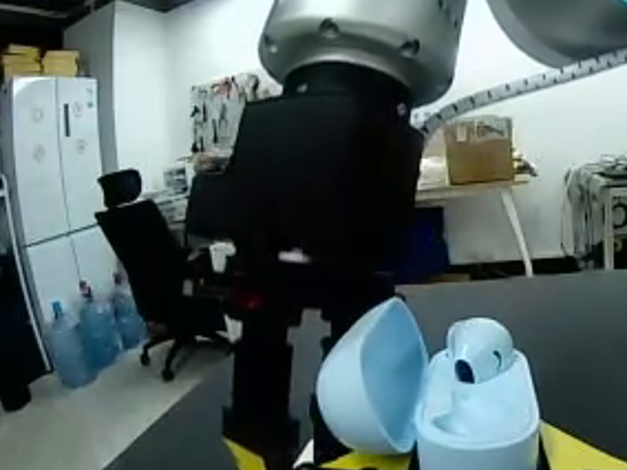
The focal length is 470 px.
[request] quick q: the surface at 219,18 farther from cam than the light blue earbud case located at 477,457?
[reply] Yes
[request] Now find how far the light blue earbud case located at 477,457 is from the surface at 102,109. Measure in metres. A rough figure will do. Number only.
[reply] 3.9
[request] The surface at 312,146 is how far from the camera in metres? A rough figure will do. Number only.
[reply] 0.2
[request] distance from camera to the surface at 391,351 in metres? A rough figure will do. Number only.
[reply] 0.1
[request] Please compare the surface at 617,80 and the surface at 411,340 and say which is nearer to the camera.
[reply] surface at 411,340
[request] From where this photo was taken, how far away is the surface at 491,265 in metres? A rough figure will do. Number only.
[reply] 3.0
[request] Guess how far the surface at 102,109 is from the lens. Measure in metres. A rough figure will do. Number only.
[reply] 3.4
